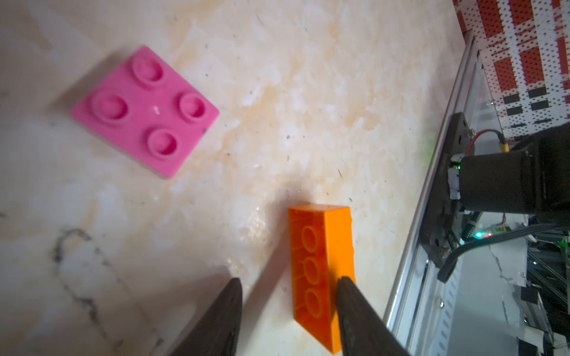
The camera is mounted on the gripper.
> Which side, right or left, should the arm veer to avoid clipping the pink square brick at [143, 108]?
right
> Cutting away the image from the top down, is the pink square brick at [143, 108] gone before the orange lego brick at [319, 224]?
yes
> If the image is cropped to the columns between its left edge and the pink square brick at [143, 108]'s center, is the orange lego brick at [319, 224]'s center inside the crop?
no
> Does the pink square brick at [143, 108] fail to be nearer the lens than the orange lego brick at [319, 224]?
no
